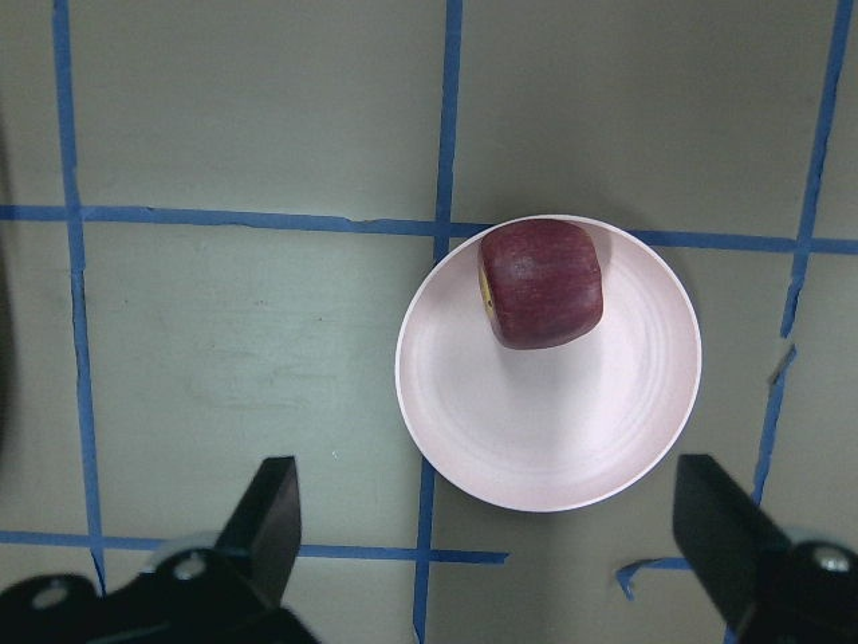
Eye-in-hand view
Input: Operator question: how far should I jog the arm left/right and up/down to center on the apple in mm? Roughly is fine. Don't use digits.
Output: Thirty-nine millimetres to the right and twenty-six millimetres up
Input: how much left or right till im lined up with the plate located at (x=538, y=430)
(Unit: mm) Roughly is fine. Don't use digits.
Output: Fifty-one millimetres to the right
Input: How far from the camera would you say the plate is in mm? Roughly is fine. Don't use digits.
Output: Four hundred thirty-nine millimetres
